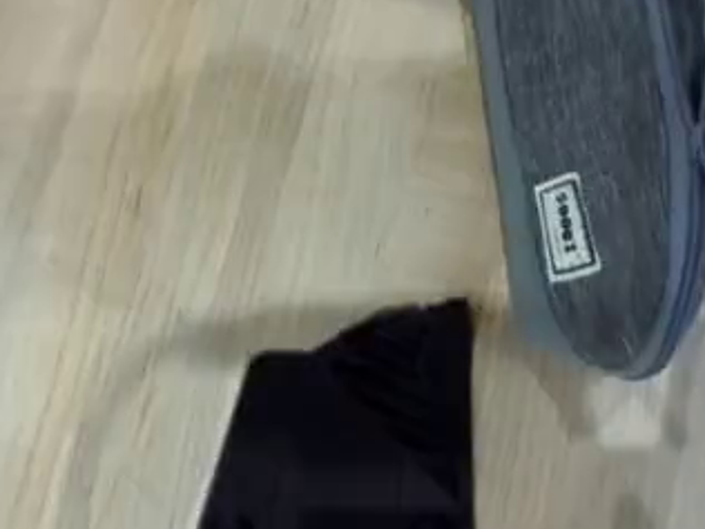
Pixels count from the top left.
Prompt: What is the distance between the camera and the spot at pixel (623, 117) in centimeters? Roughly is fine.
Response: 25

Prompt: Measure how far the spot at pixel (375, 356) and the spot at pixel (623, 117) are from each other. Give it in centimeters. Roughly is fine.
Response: 16

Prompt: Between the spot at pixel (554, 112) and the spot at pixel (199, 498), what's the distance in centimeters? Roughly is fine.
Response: 20

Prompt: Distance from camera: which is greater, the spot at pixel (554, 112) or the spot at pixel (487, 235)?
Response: spot at pixel (487, 235)

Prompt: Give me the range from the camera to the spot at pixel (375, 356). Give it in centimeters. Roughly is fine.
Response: 13

